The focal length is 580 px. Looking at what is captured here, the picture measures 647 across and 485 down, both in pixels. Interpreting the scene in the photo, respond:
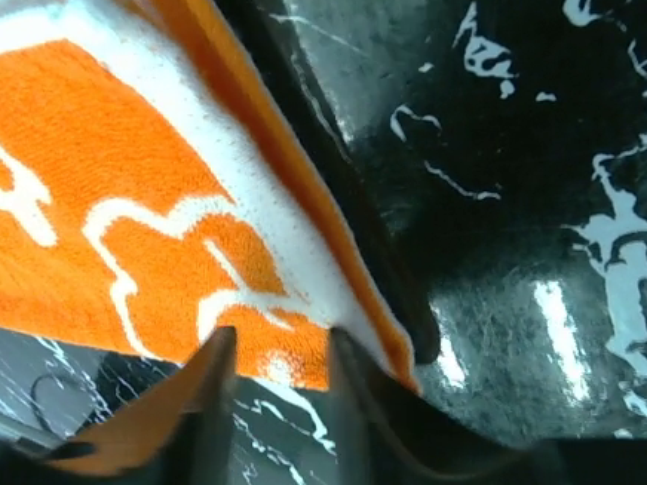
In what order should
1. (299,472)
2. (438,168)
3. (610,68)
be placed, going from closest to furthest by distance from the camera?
(610,68) → (438,168) → (299,472)

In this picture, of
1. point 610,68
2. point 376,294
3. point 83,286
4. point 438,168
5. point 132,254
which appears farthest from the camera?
point 83,286

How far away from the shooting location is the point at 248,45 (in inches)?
4.00

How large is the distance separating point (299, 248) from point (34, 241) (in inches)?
4.42

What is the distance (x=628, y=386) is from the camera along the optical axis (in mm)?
117

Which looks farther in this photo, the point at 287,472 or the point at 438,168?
the point at 287,472

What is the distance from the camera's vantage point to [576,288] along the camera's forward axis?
105 mm

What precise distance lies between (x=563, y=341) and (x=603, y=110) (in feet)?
0.17

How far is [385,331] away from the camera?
0.414 feet

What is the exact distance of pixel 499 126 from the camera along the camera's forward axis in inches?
3.56

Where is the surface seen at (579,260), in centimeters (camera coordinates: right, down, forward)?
(4.3, 0.3, 10.1)

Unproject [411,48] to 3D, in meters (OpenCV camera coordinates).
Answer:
(0.013, -0.029, 0.088)

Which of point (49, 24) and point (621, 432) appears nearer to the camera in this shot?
point (49, 24)

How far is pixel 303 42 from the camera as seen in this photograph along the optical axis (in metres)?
0.10

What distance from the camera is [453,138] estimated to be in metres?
0.10

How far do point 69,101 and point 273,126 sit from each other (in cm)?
4.9

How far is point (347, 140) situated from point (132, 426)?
0.06m

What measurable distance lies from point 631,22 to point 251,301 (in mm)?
97

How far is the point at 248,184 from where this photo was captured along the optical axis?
0.11 meters

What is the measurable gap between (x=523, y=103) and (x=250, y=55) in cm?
4.6

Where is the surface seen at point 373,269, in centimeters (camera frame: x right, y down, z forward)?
(1.0, 0.6, 12.5)

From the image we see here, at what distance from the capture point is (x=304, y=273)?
123 mm
